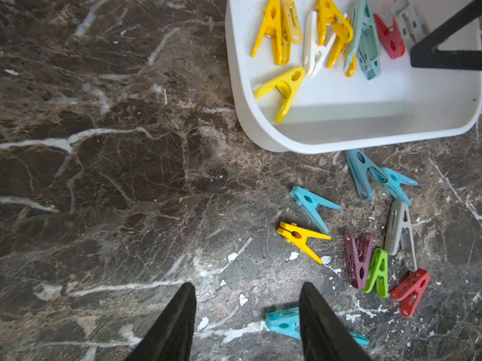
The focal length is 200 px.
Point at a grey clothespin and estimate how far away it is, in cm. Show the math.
Position in the image: (398, 233)
Edges: (385, 239), (412, 234)
Span in pixels = sqrt((412 - 385)**2 + (239 - 234)**2) = 27 px
True span ~ 3.2 cm
Depth = focal length * true span / span in pixels = 200 * 3.2 / 27 = 23.7 cm
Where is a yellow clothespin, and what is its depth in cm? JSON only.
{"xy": [296, 235], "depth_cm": 20.0}
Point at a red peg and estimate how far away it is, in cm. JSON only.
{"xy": [410, 290], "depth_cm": 23.2}
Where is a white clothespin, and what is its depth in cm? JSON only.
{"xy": [316, 51], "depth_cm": 20.0}
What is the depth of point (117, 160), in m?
0.16
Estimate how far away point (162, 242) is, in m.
0.17
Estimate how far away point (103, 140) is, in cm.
15.9
